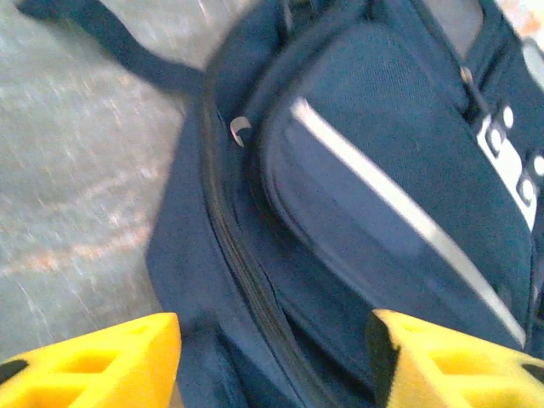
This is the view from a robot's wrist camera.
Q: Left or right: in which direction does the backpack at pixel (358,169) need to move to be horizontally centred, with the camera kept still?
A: left
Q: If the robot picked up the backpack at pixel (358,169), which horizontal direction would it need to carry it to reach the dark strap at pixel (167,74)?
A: left
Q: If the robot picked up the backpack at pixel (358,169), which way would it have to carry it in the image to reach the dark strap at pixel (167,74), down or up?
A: up
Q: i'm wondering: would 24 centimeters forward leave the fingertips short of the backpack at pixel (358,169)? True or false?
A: False.
